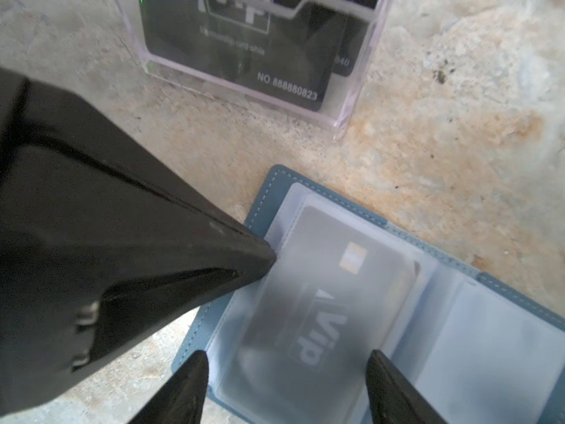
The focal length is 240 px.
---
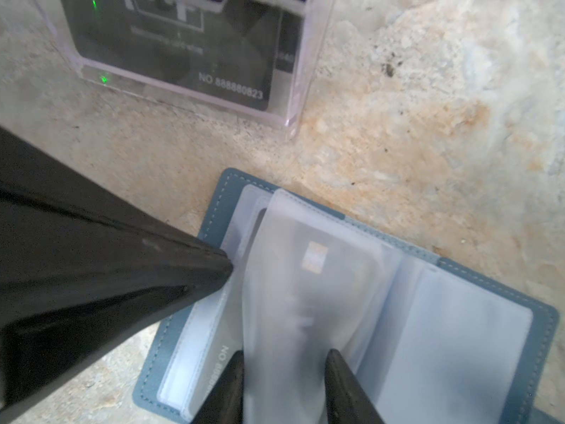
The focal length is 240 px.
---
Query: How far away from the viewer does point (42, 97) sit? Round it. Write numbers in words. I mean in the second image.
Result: five inches
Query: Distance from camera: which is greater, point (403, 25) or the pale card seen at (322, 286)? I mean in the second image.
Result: point (403, 25)
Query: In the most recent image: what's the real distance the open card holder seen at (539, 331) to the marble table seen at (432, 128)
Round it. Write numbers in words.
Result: four inches
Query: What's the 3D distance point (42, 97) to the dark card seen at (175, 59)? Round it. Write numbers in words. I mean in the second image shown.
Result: three inches
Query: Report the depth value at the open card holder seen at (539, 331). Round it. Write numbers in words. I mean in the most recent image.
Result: four inches
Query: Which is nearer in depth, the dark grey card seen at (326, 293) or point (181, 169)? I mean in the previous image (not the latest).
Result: the dark grey card seen at (326, 293)
